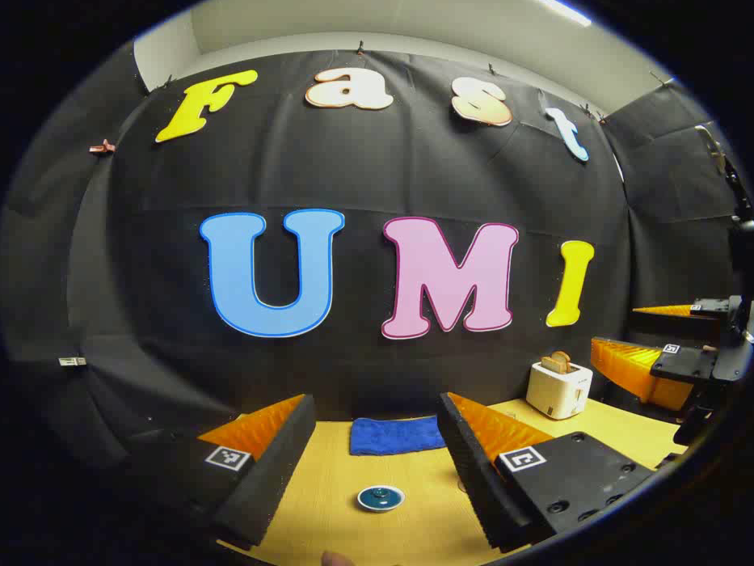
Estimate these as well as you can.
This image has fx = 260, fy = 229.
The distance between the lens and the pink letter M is 57 cm.
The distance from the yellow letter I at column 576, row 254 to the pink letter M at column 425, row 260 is 52 cm.
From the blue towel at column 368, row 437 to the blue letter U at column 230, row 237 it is 66 cm.
